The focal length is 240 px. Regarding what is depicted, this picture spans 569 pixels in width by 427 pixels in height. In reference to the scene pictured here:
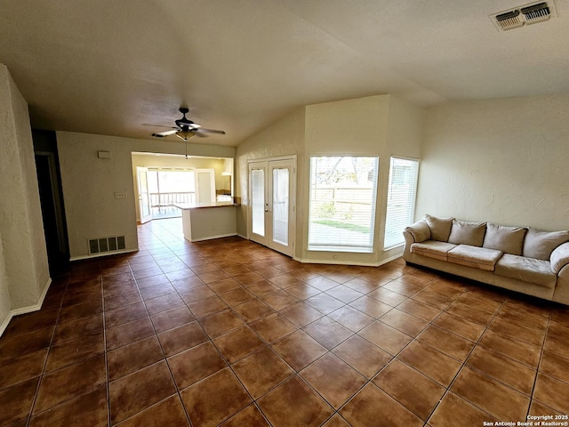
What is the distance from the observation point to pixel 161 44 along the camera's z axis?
7.81 feet

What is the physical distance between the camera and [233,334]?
2406 mm

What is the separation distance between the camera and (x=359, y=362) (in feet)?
6.72

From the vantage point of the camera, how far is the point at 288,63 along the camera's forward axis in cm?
289

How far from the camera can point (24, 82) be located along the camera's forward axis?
2.75 meters

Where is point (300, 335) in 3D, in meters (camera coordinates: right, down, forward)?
(0.16, 1.23, 2.40)

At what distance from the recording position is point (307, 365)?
2014 millimetres

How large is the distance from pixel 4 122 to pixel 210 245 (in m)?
3.73

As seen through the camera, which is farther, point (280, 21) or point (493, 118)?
point (493, 118)

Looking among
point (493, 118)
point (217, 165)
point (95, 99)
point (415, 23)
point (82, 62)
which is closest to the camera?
point (415, 23)

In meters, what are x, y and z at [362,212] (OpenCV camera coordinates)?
(1.38, -0.02, 4.24)

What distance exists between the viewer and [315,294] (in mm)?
3260

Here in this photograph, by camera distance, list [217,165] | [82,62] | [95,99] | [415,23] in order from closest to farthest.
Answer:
[415,23], [82,62], [95,99], [217,165]

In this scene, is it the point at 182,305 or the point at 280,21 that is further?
the point at 182,305

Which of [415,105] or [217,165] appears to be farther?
[217,165]

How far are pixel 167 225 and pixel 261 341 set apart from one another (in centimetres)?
666

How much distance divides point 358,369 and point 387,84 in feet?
11.7

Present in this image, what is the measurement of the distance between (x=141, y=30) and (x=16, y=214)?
7.96ft

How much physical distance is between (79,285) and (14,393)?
2111mm

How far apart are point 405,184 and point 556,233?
212cm

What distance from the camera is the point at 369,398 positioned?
5.63ft

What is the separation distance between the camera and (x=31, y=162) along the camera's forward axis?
3211 mm

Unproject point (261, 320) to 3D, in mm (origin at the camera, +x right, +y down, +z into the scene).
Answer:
(-251, 1187, 2645)
